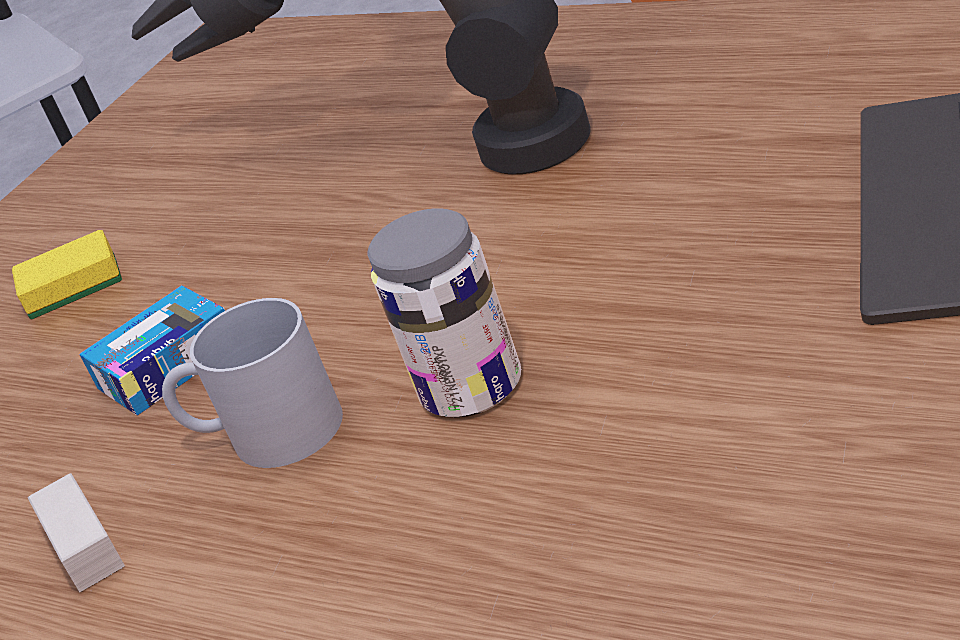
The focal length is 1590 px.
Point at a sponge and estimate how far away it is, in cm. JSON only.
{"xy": [66, 274], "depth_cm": 150.8}
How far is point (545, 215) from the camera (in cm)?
140.8
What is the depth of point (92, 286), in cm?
152.3
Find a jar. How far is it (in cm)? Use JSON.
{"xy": [444, 312], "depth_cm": 114.4}
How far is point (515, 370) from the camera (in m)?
1.21
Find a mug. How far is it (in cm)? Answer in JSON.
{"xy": [263, 393], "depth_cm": 118.1}
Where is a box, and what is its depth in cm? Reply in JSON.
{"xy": [149, 349], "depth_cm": 133.5}
